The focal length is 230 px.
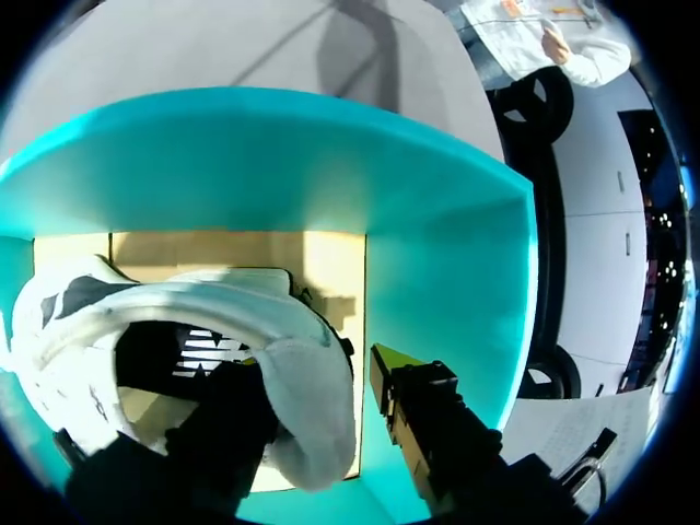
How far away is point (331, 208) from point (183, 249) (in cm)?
11.6

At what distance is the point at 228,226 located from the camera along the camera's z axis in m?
0.139

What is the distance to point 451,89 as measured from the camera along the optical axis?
24.5 centimetres

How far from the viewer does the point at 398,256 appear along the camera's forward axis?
0.148 meters

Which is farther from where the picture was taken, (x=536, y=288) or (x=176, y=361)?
(x=176, y=361)

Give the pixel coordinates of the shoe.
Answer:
(100, 328)

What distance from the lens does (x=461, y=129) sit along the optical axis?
24.5cm

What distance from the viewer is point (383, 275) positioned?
16.6 cm

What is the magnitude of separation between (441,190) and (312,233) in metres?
0.116

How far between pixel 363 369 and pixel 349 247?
0.107 m

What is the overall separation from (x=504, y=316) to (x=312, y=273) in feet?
0.437

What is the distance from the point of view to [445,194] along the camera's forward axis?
0.074m

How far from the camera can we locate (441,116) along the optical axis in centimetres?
23.1

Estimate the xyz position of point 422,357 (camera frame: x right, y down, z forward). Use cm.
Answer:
(4.7, 5.6, 12.2)

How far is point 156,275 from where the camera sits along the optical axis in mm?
129

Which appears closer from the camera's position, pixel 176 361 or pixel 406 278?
pixel 176 361

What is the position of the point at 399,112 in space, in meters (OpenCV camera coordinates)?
(0.062, -0.162, 0.207)

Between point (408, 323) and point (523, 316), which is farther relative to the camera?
point (408, 323)
